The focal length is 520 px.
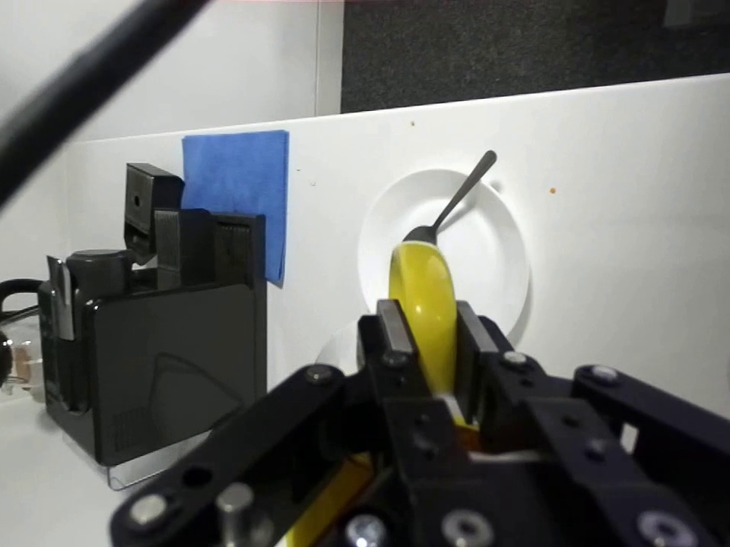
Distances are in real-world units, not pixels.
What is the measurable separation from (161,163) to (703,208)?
75.0cm

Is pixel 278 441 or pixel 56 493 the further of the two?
pixel 56 493

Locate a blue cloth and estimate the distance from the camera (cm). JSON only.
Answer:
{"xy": [238, 171], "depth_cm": 70.9}

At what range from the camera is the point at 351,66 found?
1.729 m

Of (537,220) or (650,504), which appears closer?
(650,504)

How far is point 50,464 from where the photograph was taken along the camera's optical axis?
0.875 metres

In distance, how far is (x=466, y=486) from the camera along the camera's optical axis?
79 millimetres

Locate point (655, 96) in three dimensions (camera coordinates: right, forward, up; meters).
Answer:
(0.206, 0.390, 0.126)

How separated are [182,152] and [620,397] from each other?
79.0cm

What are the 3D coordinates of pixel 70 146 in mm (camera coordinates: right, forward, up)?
(-645, 1090, 279)

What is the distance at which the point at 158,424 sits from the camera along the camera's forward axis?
0.592m

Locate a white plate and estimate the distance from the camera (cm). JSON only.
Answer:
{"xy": [500, 244], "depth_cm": 47.1}

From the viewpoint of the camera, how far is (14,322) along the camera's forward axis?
87.2 cm

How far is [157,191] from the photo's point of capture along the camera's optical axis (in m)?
0.770

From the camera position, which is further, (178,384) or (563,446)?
(178,384)

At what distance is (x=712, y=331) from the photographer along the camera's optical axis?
38.4 cm

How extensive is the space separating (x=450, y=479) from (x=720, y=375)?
38.2cm

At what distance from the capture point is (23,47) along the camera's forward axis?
1.018 meters

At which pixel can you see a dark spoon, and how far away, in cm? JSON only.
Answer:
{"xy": [468, 188], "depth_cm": 46.9}

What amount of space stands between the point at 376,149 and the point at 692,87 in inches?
10.91
